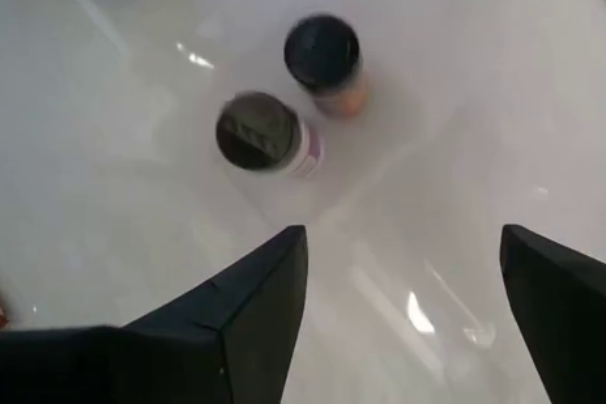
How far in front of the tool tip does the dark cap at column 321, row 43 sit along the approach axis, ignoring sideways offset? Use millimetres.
160 mm
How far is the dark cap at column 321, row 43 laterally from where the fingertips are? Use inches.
left by 1.5 in
